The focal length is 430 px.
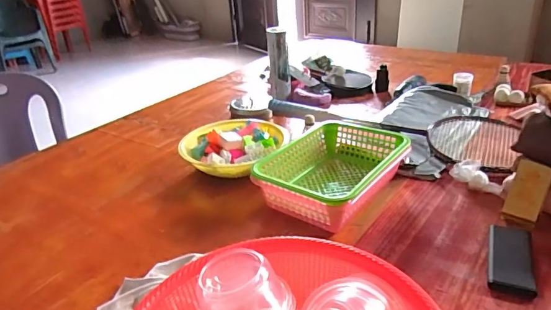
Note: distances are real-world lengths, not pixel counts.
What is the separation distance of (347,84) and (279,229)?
0.771 metres

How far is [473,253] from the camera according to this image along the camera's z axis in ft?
2.281

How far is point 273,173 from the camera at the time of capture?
0.871 m

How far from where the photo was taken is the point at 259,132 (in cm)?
103.5

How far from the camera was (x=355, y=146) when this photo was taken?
38.69 inches

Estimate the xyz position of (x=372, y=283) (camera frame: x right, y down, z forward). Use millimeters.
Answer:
(116, 154, 514)

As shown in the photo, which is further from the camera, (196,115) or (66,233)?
(196,115)

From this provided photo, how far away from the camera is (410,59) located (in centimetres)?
171.8

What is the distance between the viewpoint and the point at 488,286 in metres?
0.629

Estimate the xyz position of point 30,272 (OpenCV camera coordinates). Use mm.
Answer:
(-420, 202, 737)

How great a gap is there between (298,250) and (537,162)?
47.1 cm

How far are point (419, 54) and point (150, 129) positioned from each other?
111.4 centimetres

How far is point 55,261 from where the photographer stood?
2.474 ft

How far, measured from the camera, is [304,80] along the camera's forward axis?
1405mm

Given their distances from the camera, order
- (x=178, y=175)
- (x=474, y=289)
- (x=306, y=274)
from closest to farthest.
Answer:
(x=306, y=274), (x=474, y=289), (x=178, y=175)

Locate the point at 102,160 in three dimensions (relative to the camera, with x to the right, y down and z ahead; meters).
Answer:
(-0.451, 0.014, 1.114)

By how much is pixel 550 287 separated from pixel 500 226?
0.450 ft

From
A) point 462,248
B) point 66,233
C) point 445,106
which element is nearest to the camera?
point 462,248

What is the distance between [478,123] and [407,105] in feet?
0.690

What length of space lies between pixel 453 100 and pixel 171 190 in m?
0.798

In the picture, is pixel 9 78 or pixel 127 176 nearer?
pixel 127 176

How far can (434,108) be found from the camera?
1.164 m
